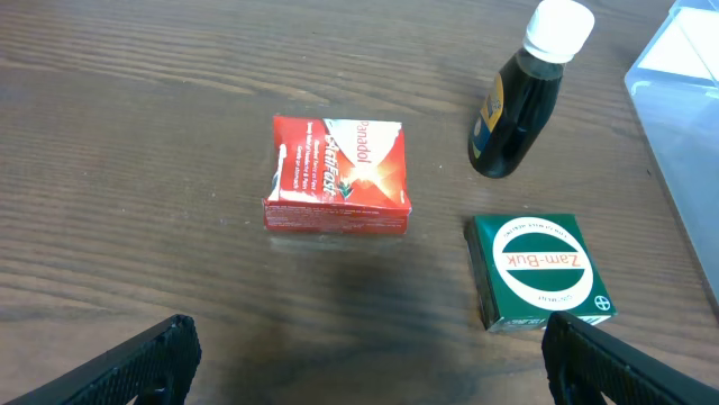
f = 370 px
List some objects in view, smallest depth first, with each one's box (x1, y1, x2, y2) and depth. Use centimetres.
green Zam-Buk box: [465, 214, 617, 332], 19.9 cm
dark bottle with white cap: [468, 0, 594, 178], 21.5 cm
red Panadol box: [263, 116, 411, 234], 21.5 cm
clear plastic container: [625, 0, 719, 299], 31.7 cm

